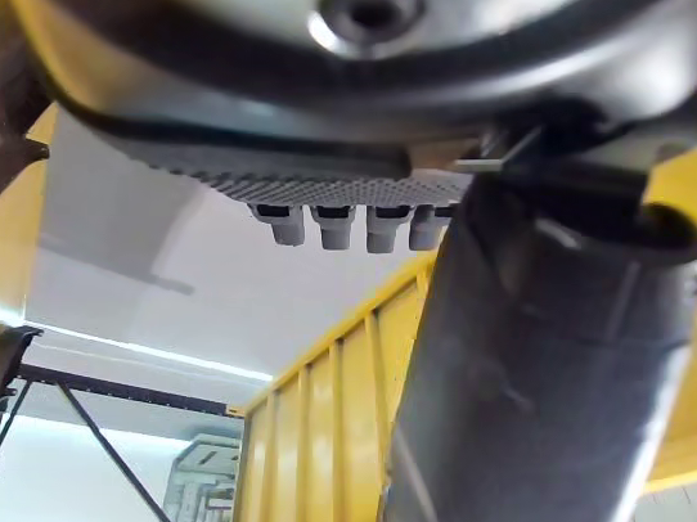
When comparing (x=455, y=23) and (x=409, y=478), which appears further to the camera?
(x=409, y=478)

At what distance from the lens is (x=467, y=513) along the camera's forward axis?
0.056 m

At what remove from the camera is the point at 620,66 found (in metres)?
0.045

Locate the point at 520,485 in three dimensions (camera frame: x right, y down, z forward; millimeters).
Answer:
(25, 33, 52)

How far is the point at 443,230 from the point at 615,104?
84mm

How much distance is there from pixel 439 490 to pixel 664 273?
0.147ft

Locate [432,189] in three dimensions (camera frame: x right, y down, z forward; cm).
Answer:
(1.5, -1.2, 7.0)

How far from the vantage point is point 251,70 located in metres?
0.047

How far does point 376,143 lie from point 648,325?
0.041 m

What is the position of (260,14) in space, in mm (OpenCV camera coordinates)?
(-9, -26, 44)

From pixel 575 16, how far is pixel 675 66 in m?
0.015

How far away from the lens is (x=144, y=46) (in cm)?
4.5

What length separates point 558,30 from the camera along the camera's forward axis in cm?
4.4

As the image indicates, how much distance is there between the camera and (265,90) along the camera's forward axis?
0.049 m

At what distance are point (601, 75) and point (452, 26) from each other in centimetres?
1.8

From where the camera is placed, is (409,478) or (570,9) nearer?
(570,9)

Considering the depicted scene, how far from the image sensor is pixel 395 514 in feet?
0.226

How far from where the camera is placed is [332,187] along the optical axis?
7.3cm

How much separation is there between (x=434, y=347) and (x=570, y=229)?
0.026 meters

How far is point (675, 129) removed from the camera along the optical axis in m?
0.049
